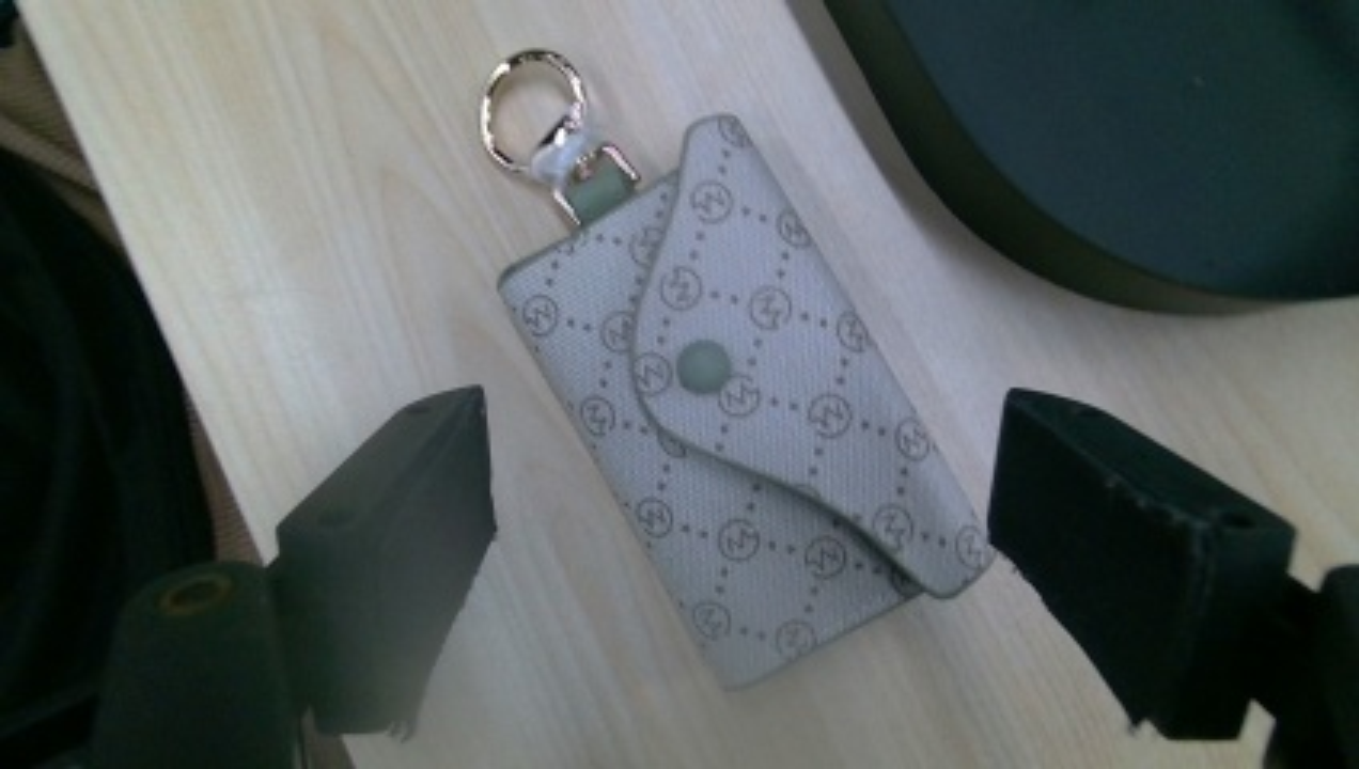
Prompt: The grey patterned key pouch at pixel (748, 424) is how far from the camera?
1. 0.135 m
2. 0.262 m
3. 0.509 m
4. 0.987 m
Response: 1

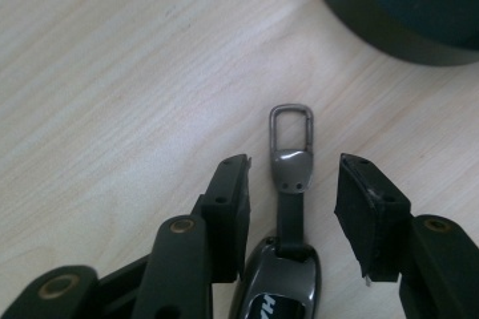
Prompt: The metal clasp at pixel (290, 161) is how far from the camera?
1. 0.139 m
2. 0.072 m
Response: 1

